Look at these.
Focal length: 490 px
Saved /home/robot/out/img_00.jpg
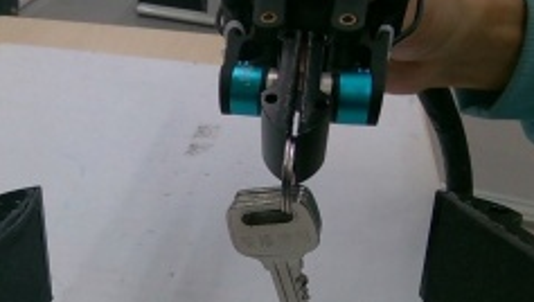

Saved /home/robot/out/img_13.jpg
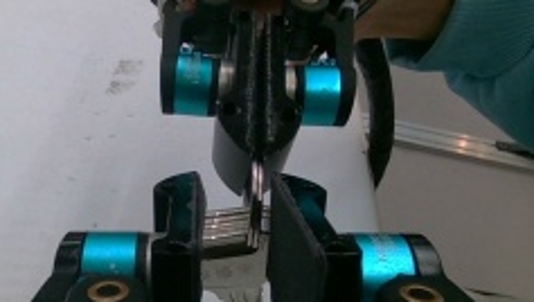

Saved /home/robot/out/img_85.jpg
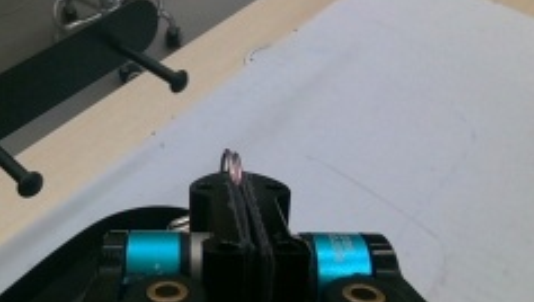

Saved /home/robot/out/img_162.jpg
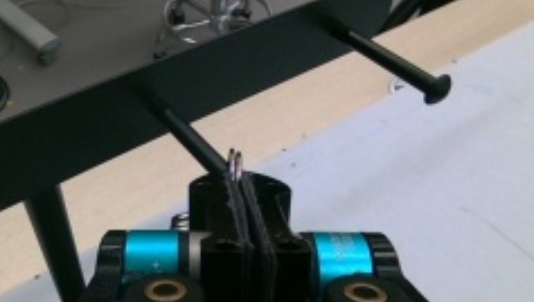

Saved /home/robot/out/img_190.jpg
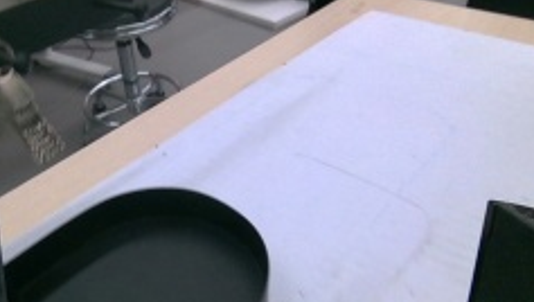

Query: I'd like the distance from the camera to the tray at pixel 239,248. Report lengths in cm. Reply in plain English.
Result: The depth of the tray at pixel 239,248 is 34.9 centimeters.
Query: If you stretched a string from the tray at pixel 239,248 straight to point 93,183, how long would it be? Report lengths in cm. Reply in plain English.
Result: The actual distance between the tray at pixel 239,248 and point 93,183 is close to 17.5 centimeters.
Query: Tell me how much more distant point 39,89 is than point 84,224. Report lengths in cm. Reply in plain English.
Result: With point 84,224 set to zero depth, point 39,89 sits at 154.1 centimeters.
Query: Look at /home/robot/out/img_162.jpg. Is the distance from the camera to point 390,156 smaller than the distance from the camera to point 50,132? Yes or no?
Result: No.
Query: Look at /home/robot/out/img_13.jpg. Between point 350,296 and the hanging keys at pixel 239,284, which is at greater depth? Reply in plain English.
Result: Between the hanging keys at pixel 239,284 and point 350,296, the one that lies farther from the camera is the hanging keys at pixel 239,284.
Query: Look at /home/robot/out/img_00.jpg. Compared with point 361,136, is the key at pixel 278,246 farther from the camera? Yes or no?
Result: No.
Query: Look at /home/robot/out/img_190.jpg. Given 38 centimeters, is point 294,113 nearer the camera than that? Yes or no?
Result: No.
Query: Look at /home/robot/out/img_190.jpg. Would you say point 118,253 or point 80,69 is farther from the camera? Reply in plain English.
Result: Comparing how far point 118,253 and point 80,69 are from the camera, the farther is point 80,69.
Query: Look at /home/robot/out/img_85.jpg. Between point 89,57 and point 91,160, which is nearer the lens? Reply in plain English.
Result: Looking at point 91,160 and point 89,57, what sits nearer the lens is point 89,57.
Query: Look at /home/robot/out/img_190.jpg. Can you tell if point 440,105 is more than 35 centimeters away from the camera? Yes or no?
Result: Yes.
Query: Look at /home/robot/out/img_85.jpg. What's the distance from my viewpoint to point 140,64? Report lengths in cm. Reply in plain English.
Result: Looking through the camera, point 140,64 is about 18.7 centimeters away.
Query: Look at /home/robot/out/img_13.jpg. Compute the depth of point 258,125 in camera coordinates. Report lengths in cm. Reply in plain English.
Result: From the lens, point 258,125 is about 12.4 centimeters away.
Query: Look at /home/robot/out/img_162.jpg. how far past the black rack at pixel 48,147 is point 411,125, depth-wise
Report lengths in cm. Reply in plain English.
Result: Relative to the camera, point 411,125 is deeper than the black rack at pixel 48,147 by 30.2 centimeters.
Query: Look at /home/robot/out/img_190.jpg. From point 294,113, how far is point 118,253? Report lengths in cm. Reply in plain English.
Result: Taking depth into account, point 294,113 and point 118,253 are 23.4 centimeters apart.
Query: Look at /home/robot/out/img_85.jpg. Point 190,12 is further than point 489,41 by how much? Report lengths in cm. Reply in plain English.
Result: The depth of point 190,12 exceeds that of point 489,41 by 116.0 centimeters.
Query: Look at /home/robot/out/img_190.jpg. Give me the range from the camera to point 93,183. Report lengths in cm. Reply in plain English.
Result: Point 93,183 lies at roughly 44.2 centimeters from the camera.
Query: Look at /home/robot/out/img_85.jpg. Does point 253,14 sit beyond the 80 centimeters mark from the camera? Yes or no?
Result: No.
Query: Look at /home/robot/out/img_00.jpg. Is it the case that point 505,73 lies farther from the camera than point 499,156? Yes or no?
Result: No.
